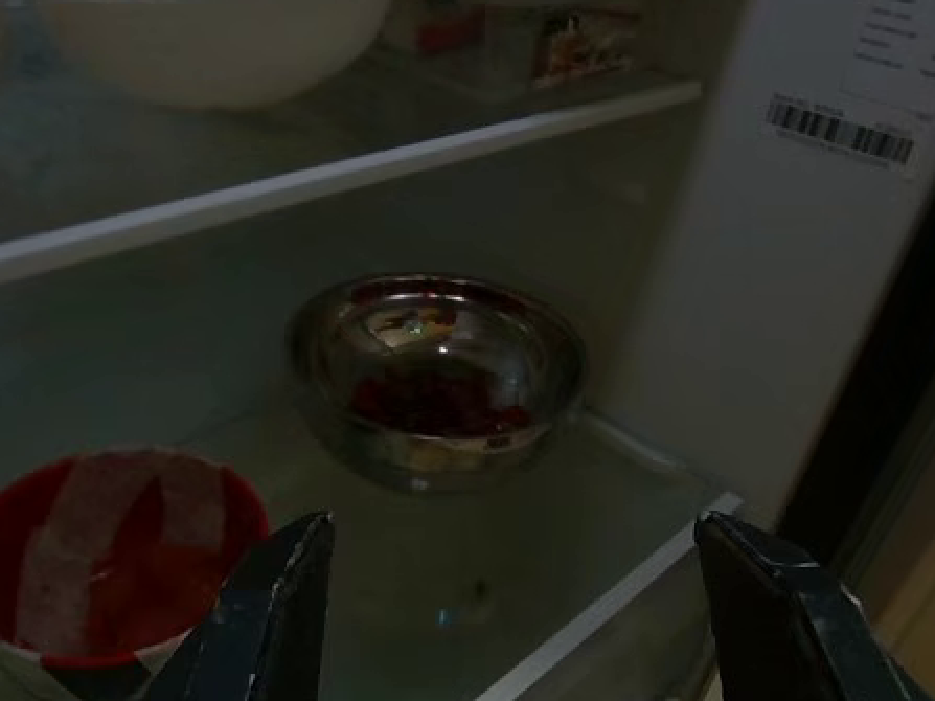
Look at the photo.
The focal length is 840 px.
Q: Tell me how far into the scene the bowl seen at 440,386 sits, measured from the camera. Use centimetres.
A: About 53.4 centimeters
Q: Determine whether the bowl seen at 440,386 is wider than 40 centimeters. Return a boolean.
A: False
